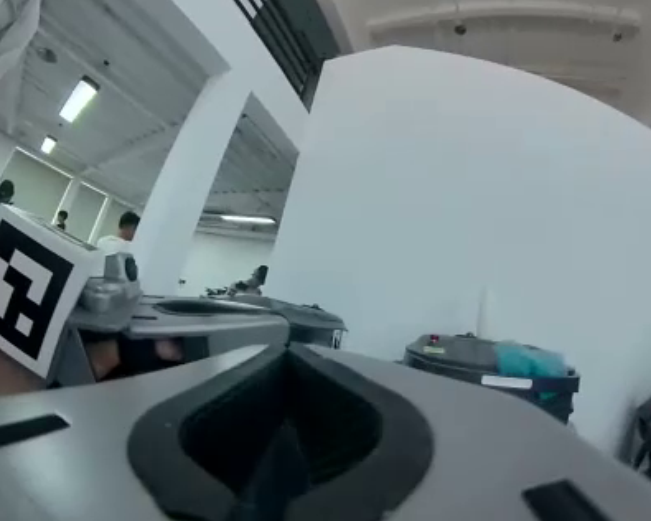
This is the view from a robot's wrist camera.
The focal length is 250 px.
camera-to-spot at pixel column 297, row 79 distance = 216 centimetres
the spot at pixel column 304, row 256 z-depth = 173 centimetres
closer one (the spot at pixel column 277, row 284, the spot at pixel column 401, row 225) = the spot at pixel column 401, row 225
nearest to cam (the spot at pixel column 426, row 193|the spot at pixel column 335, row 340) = the spot at pixel column 335, row 340
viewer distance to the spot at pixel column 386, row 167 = 165 centimetres
